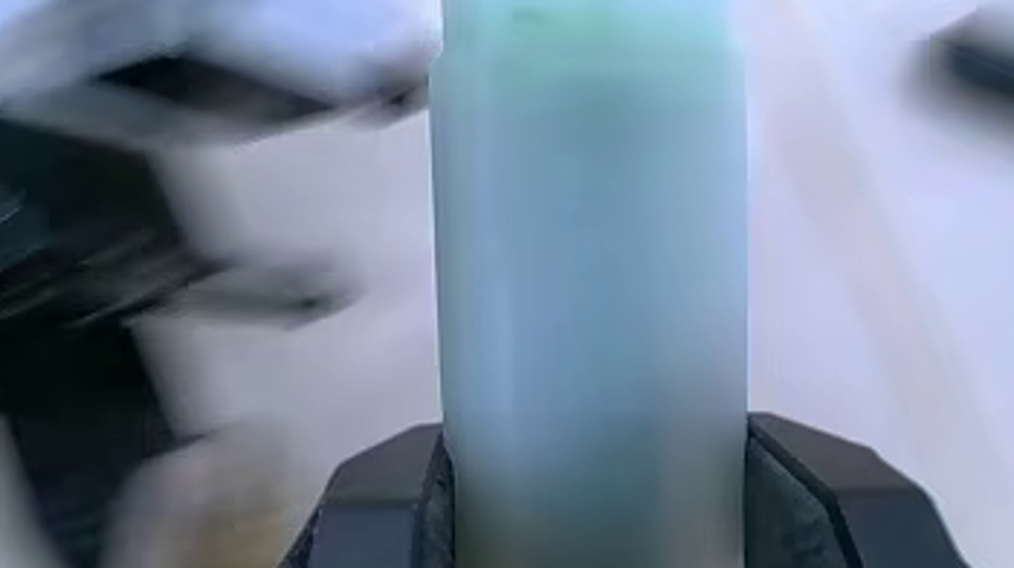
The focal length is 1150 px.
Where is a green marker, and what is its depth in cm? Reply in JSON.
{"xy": [589, 102], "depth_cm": 9.1}
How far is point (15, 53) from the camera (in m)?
0.17
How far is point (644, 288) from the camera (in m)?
0.09
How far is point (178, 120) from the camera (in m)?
0.19
